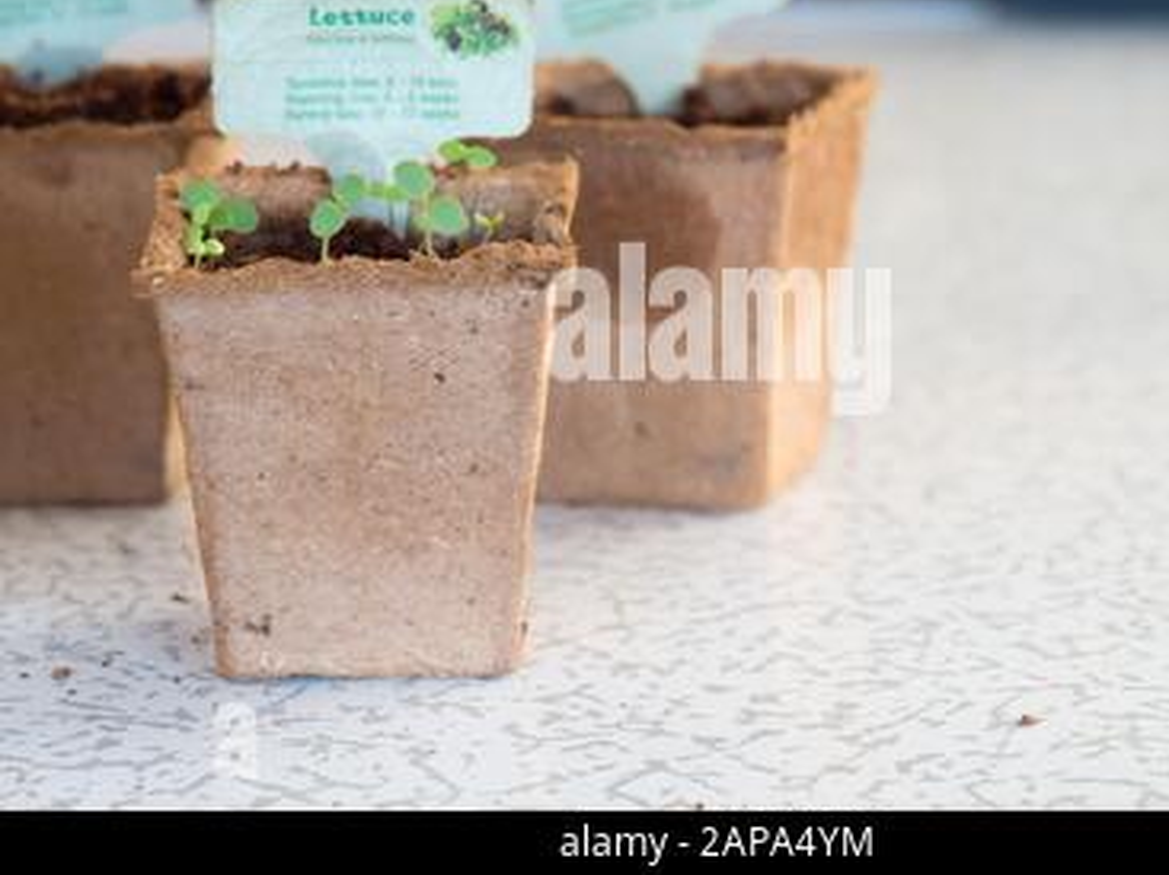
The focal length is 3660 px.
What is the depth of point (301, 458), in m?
0.64
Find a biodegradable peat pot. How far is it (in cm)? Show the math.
Pixel: (362, 426)
Edge pixels: (324, 177), (356, 675)
Size in pixels = sqrt((356 - 324)**2 + (675 - 177)**2) = 499 px
Actual size ~ 8.8 cm
Distance from the camera = focal length * actual size / size in pixels = 3660 * 8.8 / 499 = 64.5 cm
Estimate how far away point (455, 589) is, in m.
0.65
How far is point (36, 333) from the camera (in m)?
0.74
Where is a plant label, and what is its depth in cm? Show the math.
Pixel: (372, 68)
Edge pixels: (215, 71), (531, 68)
Size in pixels = sqrt((531 - 215)**2 + (71 - 68)**2) = 316 px
Actual size ~ 5.7 cm
Distance from the camera = focal length * actual size / size in pixels = 3660 * 5.7 / 316 = 66.0 cm
